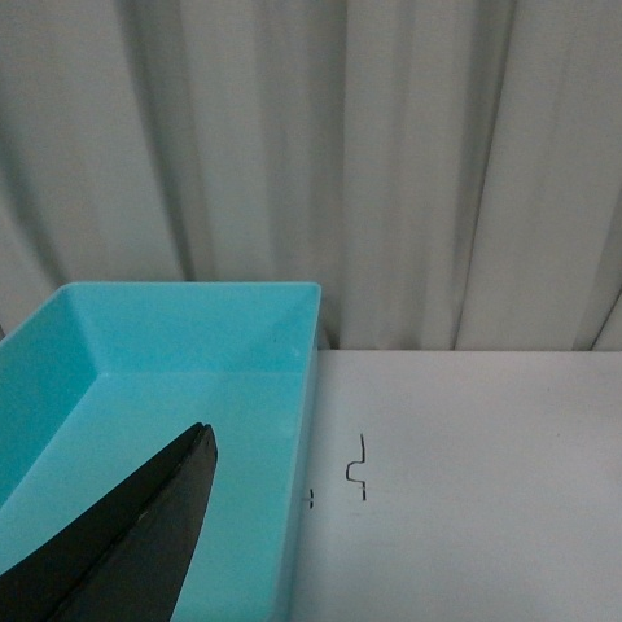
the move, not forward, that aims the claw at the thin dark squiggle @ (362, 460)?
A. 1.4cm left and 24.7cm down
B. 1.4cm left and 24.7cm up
A

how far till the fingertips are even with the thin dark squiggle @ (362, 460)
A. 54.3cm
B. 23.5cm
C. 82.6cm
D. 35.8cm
B

